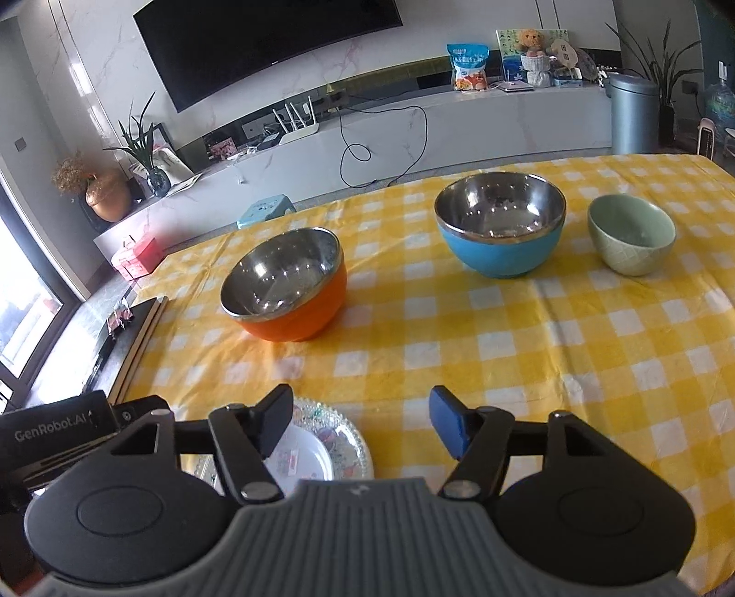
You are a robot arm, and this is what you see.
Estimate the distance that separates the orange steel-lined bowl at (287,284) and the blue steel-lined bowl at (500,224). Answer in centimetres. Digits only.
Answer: 22.3
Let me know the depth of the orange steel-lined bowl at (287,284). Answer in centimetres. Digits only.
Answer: 34.5
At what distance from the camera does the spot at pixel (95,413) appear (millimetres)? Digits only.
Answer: 113
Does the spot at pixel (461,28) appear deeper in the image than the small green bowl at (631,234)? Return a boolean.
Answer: True
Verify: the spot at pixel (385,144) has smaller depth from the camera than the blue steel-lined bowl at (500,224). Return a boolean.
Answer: False
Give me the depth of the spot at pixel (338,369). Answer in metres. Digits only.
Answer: 0.300
